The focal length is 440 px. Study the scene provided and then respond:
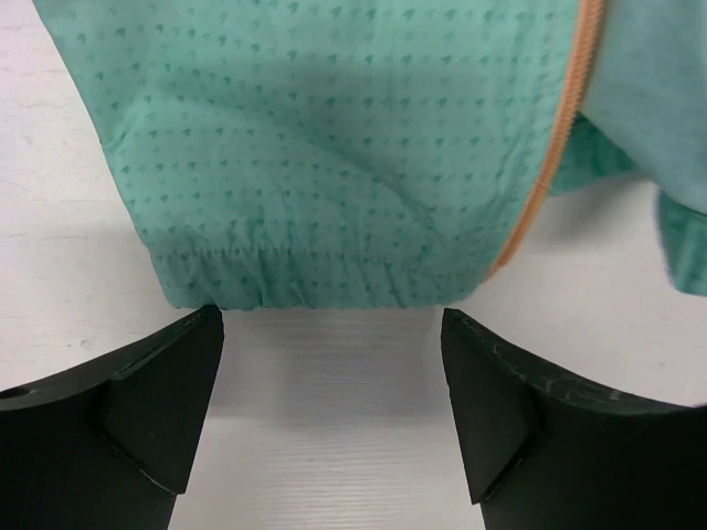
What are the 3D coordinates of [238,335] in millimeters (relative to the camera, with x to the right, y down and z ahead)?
(-42, 26, 170)

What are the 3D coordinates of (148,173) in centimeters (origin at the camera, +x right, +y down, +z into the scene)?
(-5.5, -2.7, 12.0)

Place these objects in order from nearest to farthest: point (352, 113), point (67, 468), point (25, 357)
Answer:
point (67, 468) → point (352, 113) → point (25, 357)

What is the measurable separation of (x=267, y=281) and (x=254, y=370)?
0.055 metres

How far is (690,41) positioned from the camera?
9.3 centimetres

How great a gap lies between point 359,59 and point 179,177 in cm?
5.9

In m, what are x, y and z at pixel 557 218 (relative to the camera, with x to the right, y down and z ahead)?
(0.074, -0.018, 0.150)

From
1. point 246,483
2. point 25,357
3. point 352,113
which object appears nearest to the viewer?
point 352,113

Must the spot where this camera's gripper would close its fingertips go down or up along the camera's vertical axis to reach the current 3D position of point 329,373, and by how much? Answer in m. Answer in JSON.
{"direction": "down", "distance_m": 0.026}

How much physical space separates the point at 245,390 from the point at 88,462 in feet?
0.361

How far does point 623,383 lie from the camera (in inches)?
7.20

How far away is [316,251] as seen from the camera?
134 mm

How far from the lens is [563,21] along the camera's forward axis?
104 millimetres

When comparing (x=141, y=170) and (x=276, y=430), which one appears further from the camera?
(x=276, y=430)

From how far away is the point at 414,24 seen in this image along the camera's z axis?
0.336 ft

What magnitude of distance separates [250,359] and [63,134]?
10.2cm

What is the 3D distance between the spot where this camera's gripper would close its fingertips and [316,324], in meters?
0.020

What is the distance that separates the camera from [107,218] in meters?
0.148

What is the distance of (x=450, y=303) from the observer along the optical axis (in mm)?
150

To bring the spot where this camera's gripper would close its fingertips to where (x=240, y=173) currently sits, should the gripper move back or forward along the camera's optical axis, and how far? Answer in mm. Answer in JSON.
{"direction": "back", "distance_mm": 25}

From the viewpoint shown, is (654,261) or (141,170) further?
(654,261)

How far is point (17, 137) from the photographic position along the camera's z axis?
0.445 feet

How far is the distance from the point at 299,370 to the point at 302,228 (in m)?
0.072

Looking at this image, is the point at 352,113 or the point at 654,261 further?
the point at 654,261

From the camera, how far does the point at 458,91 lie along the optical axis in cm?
10.8

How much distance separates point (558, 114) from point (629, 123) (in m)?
0.016

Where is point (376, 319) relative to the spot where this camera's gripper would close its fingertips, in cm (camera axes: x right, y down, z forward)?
(1.7, 0.3, 1.8)
